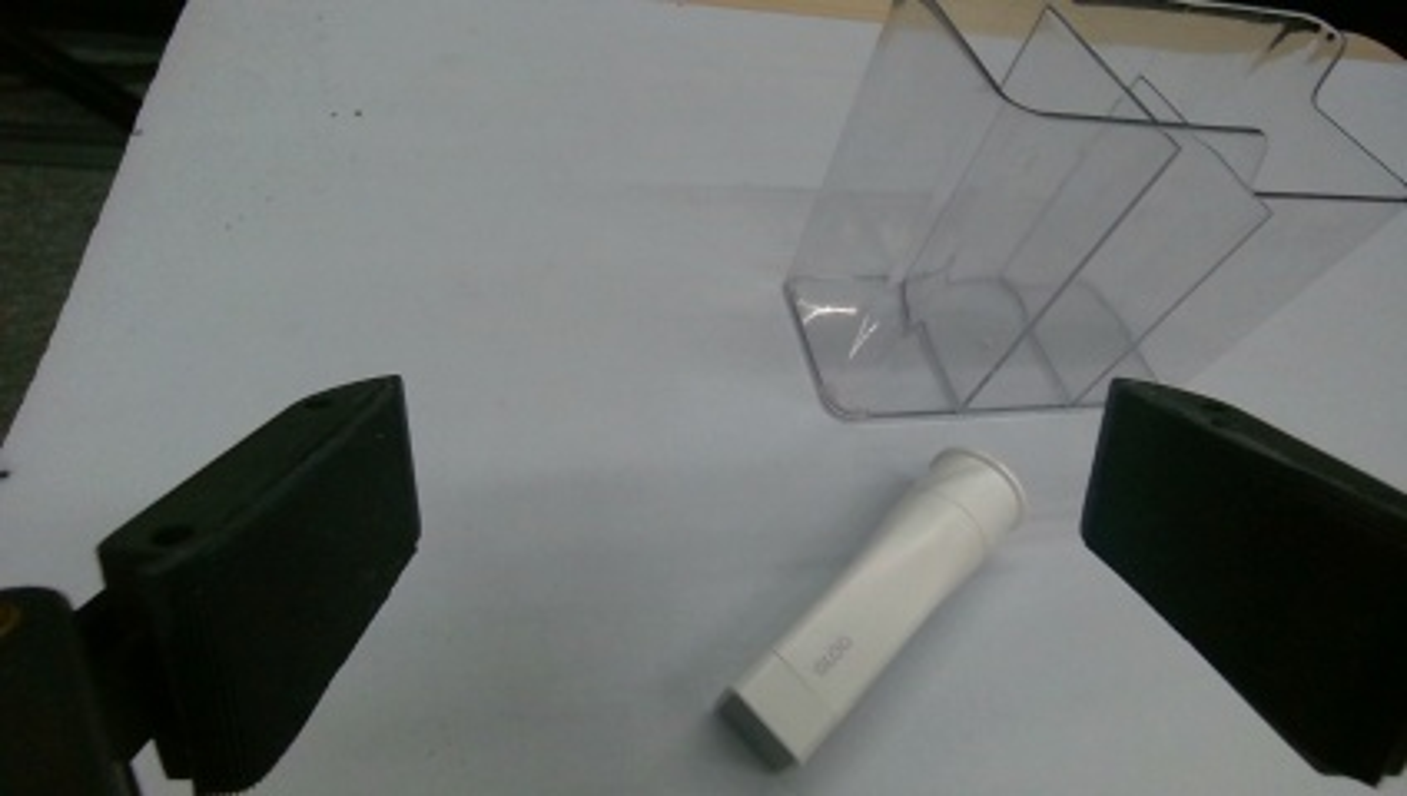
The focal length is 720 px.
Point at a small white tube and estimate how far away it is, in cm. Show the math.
Position in the image: (881, 605)
Opposite edges: (843, 575), (912, 637)
Apparent span = √((912 − 843)² + (637 − 575)²) = 93 px
Actual span ≈ 2.0 cm
Depth = focal length × actual span ÷ apparent span = 720 × 2.0 ÷ 93 = 15.5 cm
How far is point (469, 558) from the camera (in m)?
0.165
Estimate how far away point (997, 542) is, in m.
0.181
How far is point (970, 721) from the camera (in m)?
0.164
